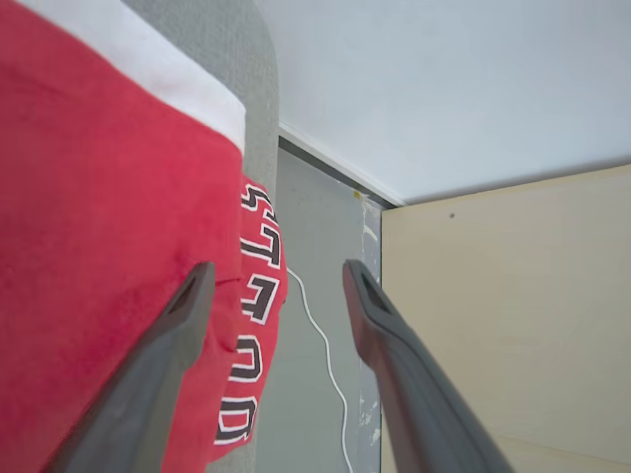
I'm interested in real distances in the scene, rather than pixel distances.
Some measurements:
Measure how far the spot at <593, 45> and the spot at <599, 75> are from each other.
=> roughly 5.6 cm
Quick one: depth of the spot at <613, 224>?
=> It's about 65.5 cm away.
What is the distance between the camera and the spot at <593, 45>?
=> Looks like 43.9 cm.
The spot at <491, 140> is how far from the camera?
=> 62.9 cm.
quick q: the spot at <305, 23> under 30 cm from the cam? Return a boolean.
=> false
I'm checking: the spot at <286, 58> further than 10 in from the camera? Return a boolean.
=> true
